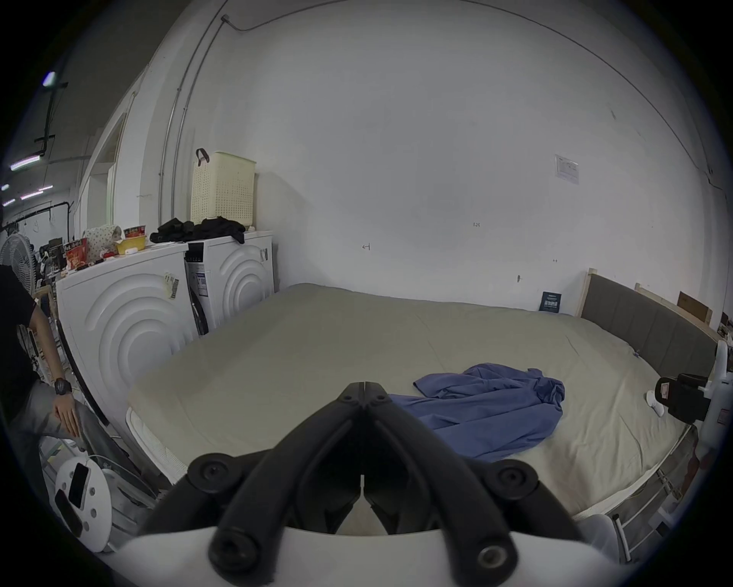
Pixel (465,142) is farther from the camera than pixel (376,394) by 88 centimeters.
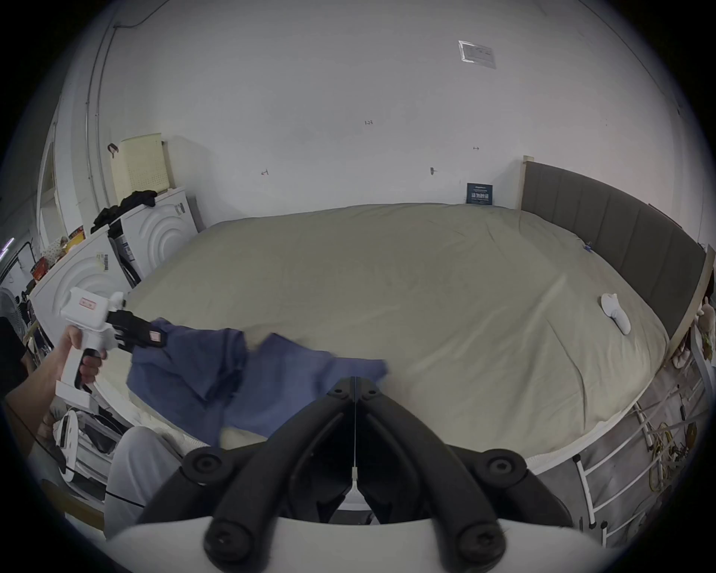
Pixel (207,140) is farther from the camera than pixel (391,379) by 65 centimeters.
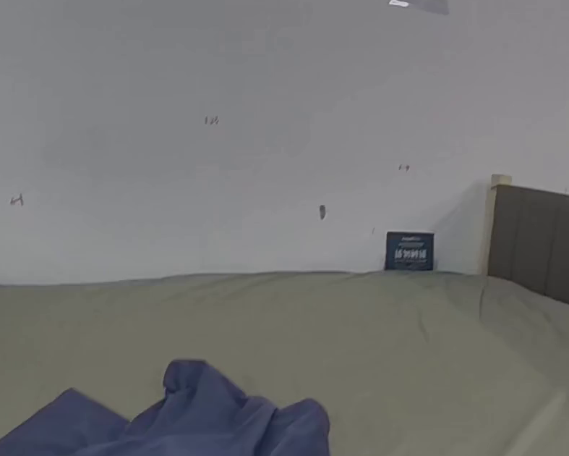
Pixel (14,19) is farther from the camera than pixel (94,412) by 62 centimeters.
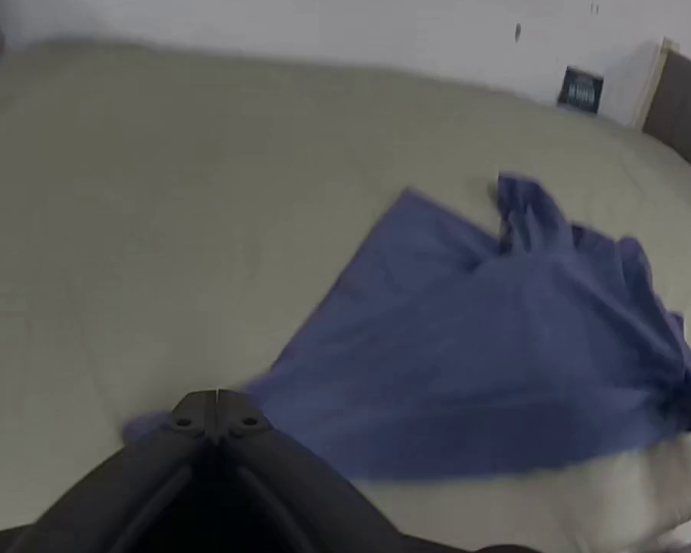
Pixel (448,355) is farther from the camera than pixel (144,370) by 8 centimeters.
